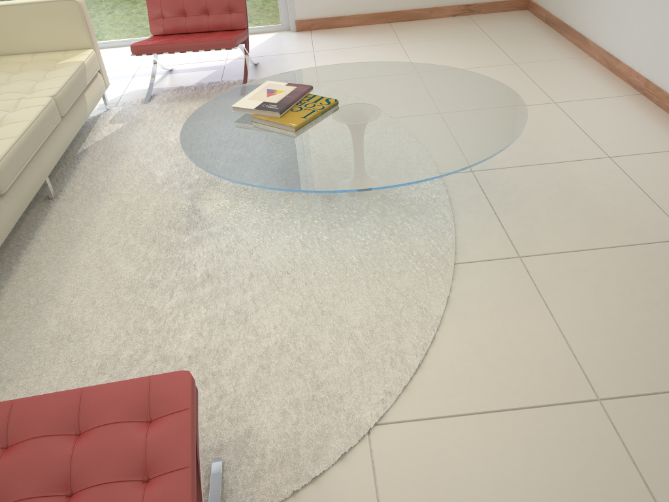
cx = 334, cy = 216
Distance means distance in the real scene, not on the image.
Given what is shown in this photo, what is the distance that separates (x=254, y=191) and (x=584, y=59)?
2.62 m

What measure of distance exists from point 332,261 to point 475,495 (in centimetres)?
108

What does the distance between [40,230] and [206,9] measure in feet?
6.86

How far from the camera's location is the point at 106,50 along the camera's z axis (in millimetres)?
5064

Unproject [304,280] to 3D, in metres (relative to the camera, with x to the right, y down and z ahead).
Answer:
(-0.12, 0.25, 2.28)

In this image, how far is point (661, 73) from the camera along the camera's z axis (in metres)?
3.30

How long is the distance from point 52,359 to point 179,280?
20.9 inches

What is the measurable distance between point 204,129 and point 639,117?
7.83 feet

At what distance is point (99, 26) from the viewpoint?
501 cm

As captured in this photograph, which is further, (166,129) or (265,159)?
(166,129)

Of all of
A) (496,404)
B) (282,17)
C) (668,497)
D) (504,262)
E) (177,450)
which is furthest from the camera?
(282,17)

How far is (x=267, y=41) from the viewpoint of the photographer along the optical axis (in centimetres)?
492

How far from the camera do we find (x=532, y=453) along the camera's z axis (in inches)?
63.2

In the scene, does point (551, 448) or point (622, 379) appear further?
point (622, 379)

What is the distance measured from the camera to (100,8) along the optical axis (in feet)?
16.2

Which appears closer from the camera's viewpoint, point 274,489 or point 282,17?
point 274,489

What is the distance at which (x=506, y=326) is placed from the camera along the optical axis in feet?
6.59

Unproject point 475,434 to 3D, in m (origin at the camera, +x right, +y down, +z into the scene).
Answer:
(0.41, 0.63, 1.67)

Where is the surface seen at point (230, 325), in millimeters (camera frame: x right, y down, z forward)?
(-375, 393, 2097)

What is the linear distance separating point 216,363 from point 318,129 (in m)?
1.07

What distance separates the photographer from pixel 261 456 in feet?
5.40

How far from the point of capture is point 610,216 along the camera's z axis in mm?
2491

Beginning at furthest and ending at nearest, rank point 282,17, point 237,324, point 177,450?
point 282,17 → point 237,324 → point 177,450
